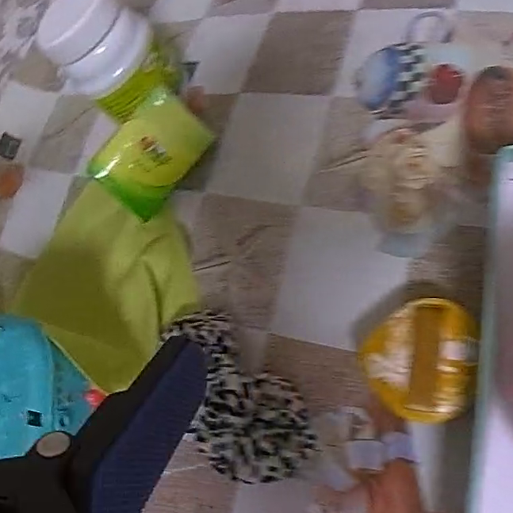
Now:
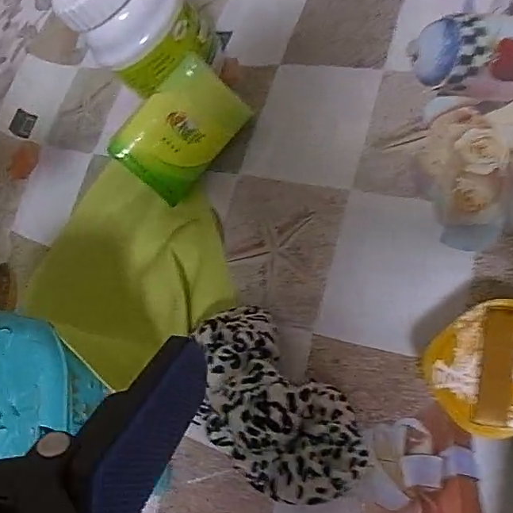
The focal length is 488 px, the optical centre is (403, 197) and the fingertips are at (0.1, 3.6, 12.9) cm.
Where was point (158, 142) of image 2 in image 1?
[132, 164]
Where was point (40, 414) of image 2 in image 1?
[28, 400]
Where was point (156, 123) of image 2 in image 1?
[130, 147]
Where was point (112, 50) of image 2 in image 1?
[90, 81]
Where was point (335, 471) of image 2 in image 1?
[285, 451]
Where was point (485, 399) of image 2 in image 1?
[415, 387]
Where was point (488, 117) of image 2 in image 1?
[422, 137]
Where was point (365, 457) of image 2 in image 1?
[313, 441]
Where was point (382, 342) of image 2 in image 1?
[327, 339]
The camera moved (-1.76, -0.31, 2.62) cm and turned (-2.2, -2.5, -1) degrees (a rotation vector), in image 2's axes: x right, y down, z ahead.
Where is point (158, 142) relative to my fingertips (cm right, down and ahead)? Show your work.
Match in image 1: (132, 164)
Lens distortion: too large to triangulate
Depth by eye ≈ 21.2 cm
Right of the camera ≈ -11.7 cm
Down from the camera ≈ -2.7 cm
From the fingertips = (right, down, depth) - fingertips = (-11.7, -2.7, 21.2) - (0.1, 3.6, 12.9) = (-11.8, -6.3, 8.3) cm
Between the fingers? no
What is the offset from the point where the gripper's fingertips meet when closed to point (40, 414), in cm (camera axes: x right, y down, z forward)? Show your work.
Match in image 1: (28, 400)
Lens distortion: noticeable, but triangulation still works here
Corrected for the turn = (28, 400) rotated by (2.2, 2.5, 1) degrees = (63, 366)
Disparity in y = 366 - 414 = -48 px
Pixels from centre = 366 - 197 = 169 px
Depth = (focal length × move down - pixels from centre × move ahead) / disparity = (488 × (-0.31) - 169 × 2.62) / (-48) = (-151.28 - 442.78) / (-48) = -594.06 / (-48) = 12.4 cm
Right of the camera ≈ -12.9 cm
Down from the camera ≈ 7.6 cm
From the fingertips = (right, down, depth) - fingertips = (-12.9, 7.6, 12.4) - (0.1, 3.6, 12.9) = (-13.0, 4.0, -0.5) cm
Between the fingers? no
